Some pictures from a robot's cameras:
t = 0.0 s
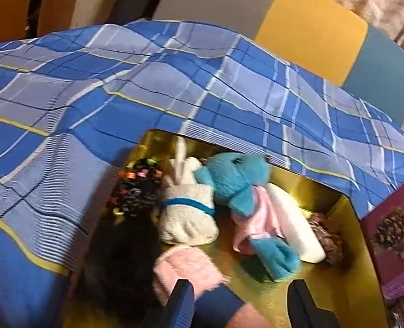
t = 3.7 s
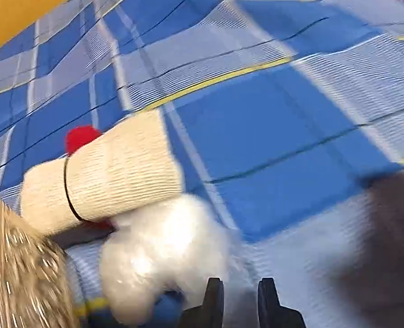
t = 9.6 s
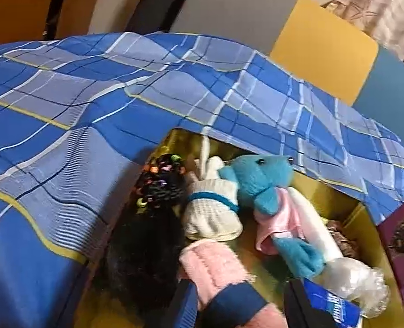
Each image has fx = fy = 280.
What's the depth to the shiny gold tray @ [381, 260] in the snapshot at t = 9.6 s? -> About 25.2 centimeters.
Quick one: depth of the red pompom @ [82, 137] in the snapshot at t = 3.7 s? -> About 20.8 centimeters.
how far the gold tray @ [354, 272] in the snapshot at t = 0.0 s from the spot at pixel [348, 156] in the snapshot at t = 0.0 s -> 47.0 centimeters
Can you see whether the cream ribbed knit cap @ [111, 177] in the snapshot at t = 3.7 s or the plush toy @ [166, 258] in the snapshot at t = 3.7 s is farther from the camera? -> the cream ribbed knit cap
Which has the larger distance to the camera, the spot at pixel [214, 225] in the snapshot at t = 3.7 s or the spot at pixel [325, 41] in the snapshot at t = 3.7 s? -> The spot at pixel [325, 41] in the snapshot at t = 3.7 s.
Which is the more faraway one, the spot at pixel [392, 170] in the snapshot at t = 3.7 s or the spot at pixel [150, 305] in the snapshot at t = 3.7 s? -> The spot at pixel [392, 170] in the snapshot at t = 3.7 s is more distant.
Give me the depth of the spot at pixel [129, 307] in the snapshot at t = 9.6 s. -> It's about 17.6 centimeters away.
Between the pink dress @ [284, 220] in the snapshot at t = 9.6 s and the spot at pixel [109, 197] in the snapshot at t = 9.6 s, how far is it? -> roughly 17.1 centimeters
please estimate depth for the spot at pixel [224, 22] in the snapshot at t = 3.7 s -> The camera is 33.9 centimeters from the spot at pixel [224, 22] in the snapshot at t = 3.7 s.
